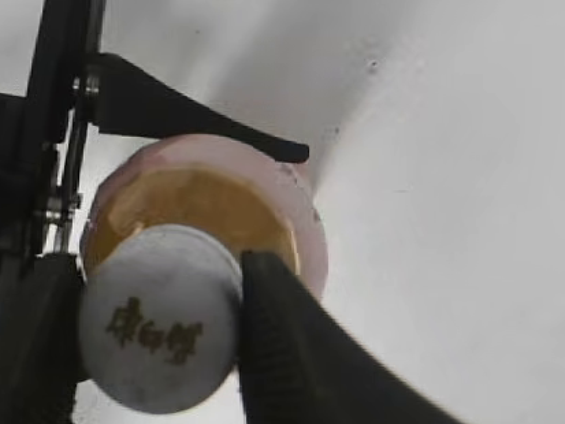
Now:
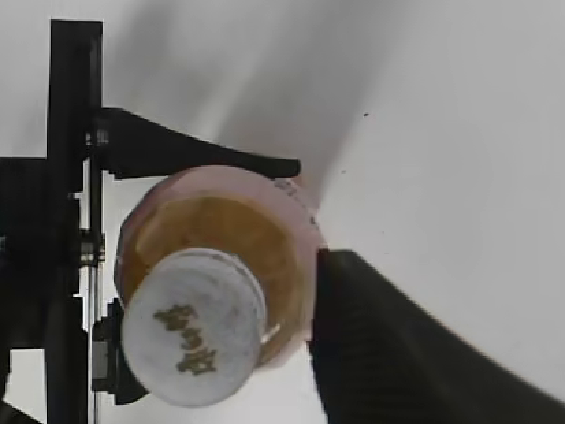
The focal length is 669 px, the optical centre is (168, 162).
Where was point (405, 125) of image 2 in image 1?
[409, 108]
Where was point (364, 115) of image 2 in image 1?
[369, 92]
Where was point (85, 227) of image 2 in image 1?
[58, 182]
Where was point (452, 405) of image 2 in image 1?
on the gripper
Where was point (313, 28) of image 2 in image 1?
out of view
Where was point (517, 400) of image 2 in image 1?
on the gripper
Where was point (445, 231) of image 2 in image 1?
[430, 224]
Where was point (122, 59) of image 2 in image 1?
out of view
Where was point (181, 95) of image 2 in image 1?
[179, 42]
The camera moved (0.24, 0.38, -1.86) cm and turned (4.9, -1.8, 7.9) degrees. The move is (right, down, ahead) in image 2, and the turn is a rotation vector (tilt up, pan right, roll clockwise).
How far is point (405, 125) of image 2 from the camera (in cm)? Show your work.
Same point in image 1: (409, 108)
Lens distortion: small
Corrected for the turn = (409, 108) rotated by (-4.9, 1.8, -7.9) degrees = (426, 131)
Parallax in x = 426 − 405 = 21 px
Pixels from centre = 426 − 168 = 258 px
Depth = (focal length × move right − pixels from centre × move ahead) ÷ parallax = (669 × 0.24 − 258 × (-1.86)) ÷ 21 = (160.56 − (-479.88)) ÷ 21 = 640.44 ÷ 21 = 30.5 cm
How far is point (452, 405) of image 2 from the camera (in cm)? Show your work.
Same point in image 1: it moves with the camera, so can't triangulate
Estimated depth ≈ 7.3 cm
